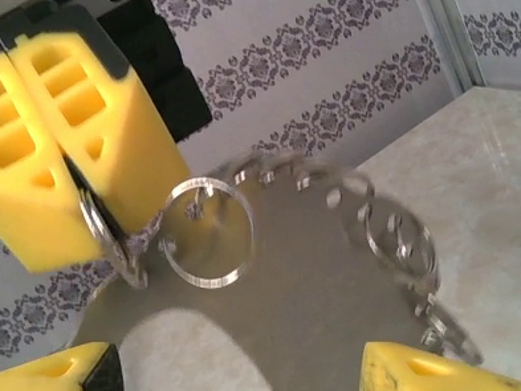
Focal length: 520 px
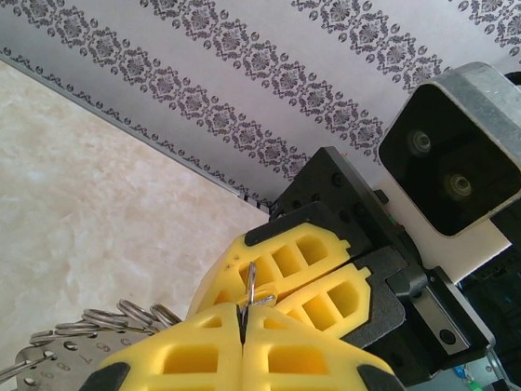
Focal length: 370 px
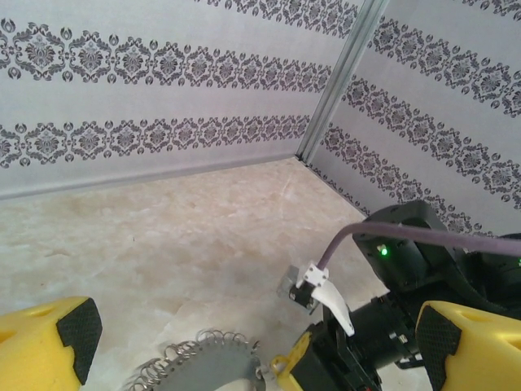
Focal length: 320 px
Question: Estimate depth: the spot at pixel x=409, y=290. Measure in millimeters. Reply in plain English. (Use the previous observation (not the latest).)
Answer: From where the picture was taken, the spot at pixel x=409, y=290 is about 135 millimetres away.

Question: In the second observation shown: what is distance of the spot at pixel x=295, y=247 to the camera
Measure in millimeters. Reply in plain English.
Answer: From the look of it, the spot at pixel x=295, y=247 is 134 millimetres from the camera.

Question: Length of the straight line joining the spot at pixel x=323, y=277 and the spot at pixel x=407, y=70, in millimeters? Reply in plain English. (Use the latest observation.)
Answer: The real-world distance between the spot at pixel x=323, y=277 and the spot at pixel x=407, y=70 is approximately 595 millimetres.

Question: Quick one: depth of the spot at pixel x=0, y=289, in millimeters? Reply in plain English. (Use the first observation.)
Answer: The spot at pixel x=0, y=289 is at a depth of 732 millimetres.

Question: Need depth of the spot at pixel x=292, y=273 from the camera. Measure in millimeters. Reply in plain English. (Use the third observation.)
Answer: In camera coordinates, the spot at pixel x=292, y=273 has a depth of 320 millimetres.

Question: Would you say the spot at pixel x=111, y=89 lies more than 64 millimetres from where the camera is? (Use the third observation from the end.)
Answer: yep

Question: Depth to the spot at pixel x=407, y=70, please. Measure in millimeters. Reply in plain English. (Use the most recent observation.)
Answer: Measured from the camera, the spot at pixel x=407, y=70 is 696 millimetres away.

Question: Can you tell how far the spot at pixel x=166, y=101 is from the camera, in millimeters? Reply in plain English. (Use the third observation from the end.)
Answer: Measured from the camera, the spot at pixel x=166, y=101 is 188 millimetres away.

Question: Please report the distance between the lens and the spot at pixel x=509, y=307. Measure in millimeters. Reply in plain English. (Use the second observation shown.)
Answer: Measured from the camera, the spot at pixel x=509, y=307 is 3290 millimetres away.

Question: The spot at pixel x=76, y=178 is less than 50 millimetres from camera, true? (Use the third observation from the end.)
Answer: nope

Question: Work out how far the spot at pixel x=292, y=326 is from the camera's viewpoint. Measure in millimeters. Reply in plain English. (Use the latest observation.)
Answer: The camera sees the spot at pixel x=292, y=326 at a depth of 445 millimetres.

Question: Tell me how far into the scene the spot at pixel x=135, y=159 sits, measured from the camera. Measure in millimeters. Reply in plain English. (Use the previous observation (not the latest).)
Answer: The spot at pixel x=135, y=159 has a depth from the camera of 577 millimetres.

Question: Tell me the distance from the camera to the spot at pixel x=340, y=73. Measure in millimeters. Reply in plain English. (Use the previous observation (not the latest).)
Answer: The distance from the camera to the spot at pixel x=340, y=73 comes out to 629 millimetres.

